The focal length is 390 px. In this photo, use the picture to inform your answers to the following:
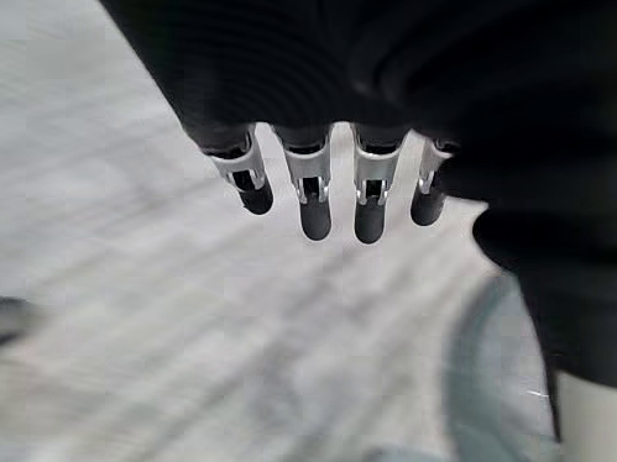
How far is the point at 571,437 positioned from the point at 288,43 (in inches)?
3.34

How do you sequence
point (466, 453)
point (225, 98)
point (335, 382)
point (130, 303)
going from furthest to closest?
point (335, 382), point (130, 303), point (466, 453), point (225, 98)

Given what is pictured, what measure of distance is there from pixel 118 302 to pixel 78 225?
109 millimetres

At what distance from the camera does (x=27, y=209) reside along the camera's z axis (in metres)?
0.521

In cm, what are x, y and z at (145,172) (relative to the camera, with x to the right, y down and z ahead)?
(-22.8, -8.0, 59.6)

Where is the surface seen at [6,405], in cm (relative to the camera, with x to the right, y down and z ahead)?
(-34.2, 20.1, 46.0)

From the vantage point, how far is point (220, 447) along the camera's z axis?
1.804 ft

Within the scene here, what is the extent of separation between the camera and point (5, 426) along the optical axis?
0.454 metres

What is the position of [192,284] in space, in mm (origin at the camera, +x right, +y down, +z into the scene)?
(-169, 81, 588)

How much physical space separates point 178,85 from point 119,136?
0.564 m

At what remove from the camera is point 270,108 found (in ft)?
0.285

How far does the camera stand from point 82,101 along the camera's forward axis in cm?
58.1

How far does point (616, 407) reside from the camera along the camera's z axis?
5.3 cm

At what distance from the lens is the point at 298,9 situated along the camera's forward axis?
5.7cm

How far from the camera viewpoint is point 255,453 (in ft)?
1.872

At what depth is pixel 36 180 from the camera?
53.3cm

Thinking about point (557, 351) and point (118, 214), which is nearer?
point (557, 351)

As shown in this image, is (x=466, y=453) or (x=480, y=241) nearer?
(x=480, y=241)

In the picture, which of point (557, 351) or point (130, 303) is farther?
point (130, 303)

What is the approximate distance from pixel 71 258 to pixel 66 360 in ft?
0.415

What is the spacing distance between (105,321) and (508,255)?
56.5cm

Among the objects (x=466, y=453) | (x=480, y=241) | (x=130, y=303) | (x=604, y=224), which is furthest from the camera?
(x=130, y=303)

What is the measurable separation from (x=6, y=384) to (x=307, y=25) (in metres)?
0.571
